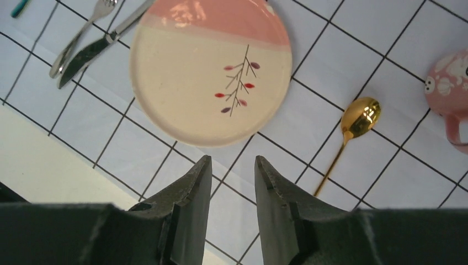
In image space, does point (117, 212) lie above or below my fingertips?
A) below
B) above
A) below

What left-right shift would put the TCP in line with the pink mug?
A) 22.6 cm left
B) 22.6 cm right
B) 22.6 cm right

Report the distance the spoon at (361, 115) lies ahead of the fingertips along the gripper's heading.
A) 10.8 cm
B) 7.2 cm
A) 10.8 cm

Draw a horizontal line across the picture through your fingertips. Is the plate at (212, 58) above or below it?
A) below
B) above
B) above

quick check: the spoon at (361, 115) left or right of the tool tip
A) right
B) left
A) right

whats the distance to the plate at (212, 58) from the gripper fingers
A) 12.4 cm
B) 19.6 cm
B) 19.6 cm

